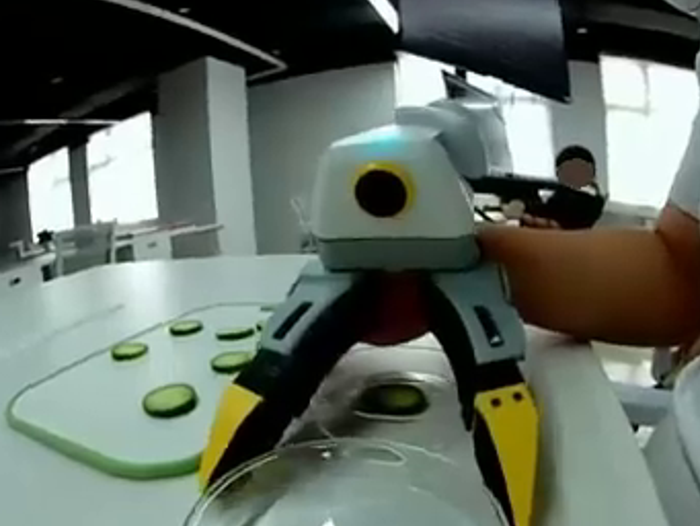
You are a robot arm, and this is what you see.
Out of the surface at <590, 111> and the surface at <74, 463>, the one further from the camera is the surface at <590, 111>.
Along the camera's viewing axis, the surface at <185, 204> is 4.5 meters out.
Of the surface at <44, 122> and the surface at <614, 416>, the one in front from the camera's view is the surface at <614, 416>.
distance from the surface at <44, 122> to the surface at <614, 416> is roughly 6.5 meters
